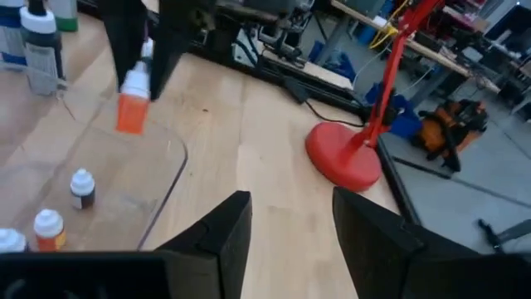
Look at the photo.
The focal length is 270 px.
(1) do i go right to grab the small bottle at (x=48, y=225)? Return JSON.
Solution: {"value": false}
(2) Move the end effector until it points at the tiny whitish food coloring bottle at (x=13, y=243) — how far in each direction, sideways and vertical? Use inches. Return JSON. Count right and down as positive.
Solution: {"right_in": -7.4, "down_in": 2.7}
(3) What is the projected distance from the fingertips to the small bottle at (x=48, y=225) along the approach direction? Use inches. Return JSON.
Solution: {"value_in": 2.6}
(4) If we only count the gripper's forward direction, how far is the tiny whitish food coloring bottle at (x=13, y=243) from the fingertips? Use inches. Return JSON.
Solution: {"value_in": 2.1}
